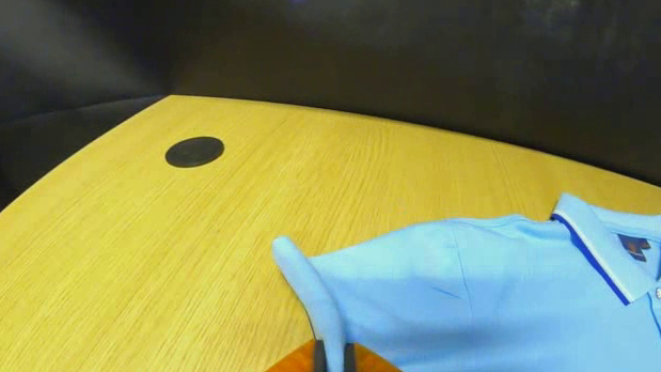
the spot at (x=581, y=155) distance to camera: 12.3 in.
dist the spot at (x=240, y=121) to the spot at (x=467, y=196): 8.6 in.
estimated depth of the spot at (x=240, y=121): 12.4 in.
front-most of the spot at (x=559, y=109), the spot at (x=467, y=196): The spot at (x=467, y=196).
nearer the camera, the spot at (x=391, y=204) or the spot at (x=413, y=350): The spot at (x=413, y=350).
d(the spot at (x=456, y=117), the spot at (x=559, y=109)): 4.5 in.
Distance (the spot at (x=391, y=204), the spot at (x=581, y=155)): 10.6 in.
